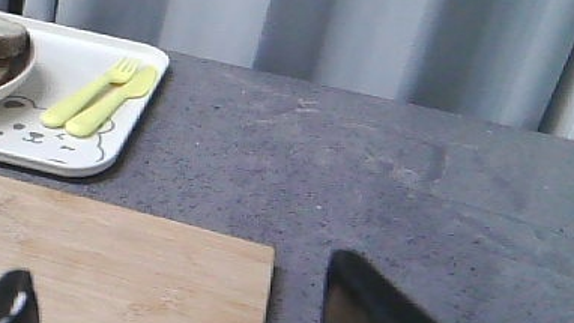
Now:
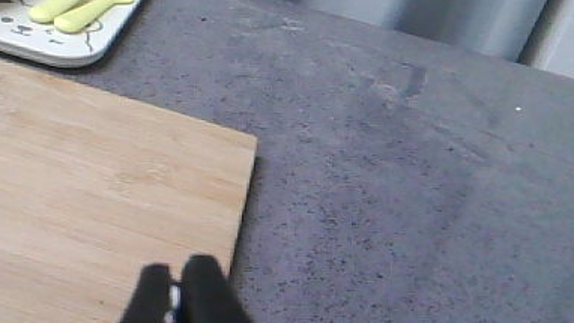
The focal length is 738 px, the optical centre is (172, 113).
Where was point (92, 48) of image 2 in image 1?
[104, 153]
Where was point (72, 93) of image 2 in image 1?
[84, 211]
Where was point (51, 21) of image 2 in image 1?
[63, 126]
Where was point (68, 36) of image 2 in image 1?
[80, 141]
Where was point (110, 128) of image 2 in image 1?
[122, 250]
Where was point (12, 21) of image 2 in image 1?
[24, 128]
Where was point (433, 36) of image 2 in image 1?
[452, 106]
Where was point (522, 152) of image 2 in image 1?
[551, 239]
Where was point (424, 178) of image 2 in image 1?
[450, 278]
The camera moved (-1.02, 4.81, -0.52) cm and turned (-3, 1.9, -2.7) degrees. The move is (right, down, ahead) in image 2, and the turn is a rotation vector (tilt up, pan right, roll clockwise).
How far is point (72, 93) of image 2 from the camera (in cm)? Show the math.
In image 1: (84, 211)
Lens distortion: small
With the camera's turn undone = (84, 211) rotated by (3, -1.9, 2.7) degrees = (56, 167)
Disparity in y = 167 - 93 = 74 px
Pixels from centre = 167 - 113 = 54 px
Depth = (focal length * move down - pixels from centre * move ahead) / disparity = (738 * 4.81 - 54 * (-0.52)) / 74 = (3549.78 - (-28.08)) / 74 = 3577.86 / 74 = 48.3 cm
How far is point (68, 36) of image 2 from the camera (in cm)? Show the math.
In image 1: (80, 141)
Lens distortion: small
With the camera's turn undone = (80, 141) rotated by (3, -1.9, 2.7) degrees = (55, 97)
Disparity in y = 97 - 36 = 61 px
Pixels from centre = 97 - 113 = -16 px
Depth = (focal length * move down - pixels from centre * move ahead) / disparity = (738 * 4.81 - (-16) * (-0.52)) / 61 = (3549.78 - 8.32) / 61 = 3541.46 / 61 = 58.1 cm
